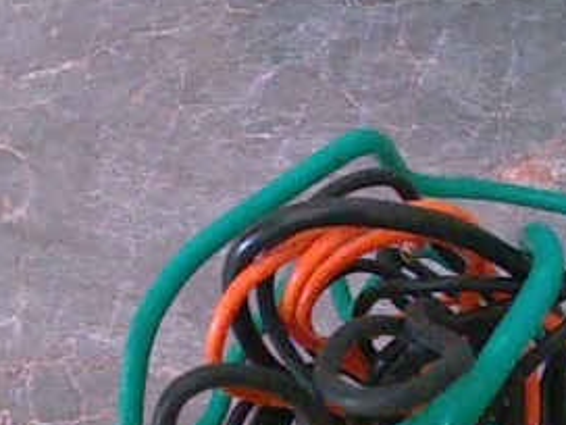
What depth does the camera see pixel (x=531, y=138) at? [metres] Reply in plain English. The range from the camera to pixel (x=531, y=138) is 0.178 m.
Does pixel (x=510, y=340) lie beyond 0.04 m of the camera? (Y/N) Y
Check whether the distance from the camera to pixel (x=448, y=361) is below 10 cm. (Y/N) Y
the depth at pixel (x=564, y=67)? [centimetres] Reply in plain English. The camera is separated from pixel (x=564, y=67) by 18.1 cm.
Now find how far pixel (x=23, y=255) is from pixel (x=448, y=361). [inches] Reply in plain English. Pixel (x=448, y=361) and pixel (x=23, y=255) are 7.7 in apart.
